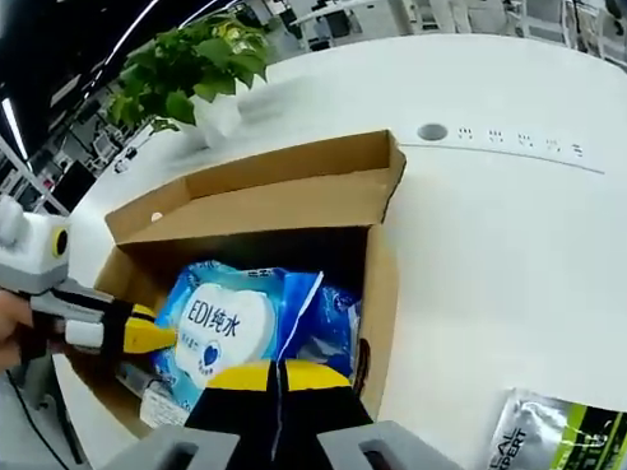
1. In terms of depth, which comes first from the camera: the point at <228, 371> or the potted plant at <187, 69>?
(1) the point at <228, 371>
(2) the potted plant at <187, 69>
(1)
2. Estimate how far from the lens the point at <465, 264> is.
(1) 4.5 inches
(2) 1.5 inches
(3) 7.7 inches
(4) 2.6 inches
(3)
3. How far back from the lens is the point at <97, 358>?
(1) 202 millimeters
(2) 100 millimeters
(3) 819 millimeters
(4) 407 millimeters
(1)
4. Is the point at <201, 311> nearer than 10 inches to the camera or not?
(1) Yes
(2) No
(1)
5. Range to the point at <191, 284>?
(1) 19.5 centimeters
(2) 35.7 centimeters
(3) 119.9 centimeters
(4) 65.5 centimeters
(1)
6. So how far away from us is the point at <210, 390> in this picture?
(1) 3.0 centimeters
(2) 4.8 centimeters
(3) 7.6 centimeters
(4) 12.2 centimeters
(3)
